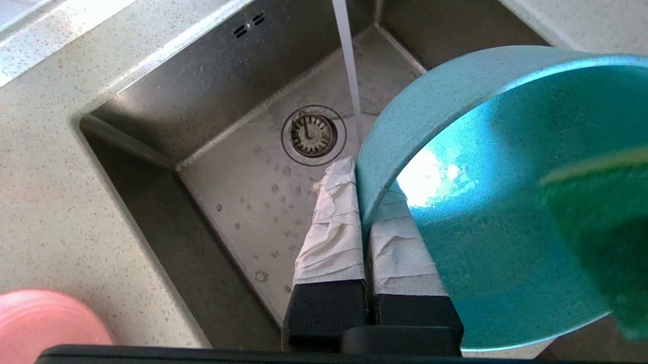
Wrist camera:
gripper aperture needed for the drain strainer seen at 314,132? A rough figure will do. 11cm.
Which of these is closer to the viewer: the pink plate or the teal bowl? The teal bowl.
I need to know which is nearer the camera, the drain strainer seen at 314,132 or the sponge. The sponge.
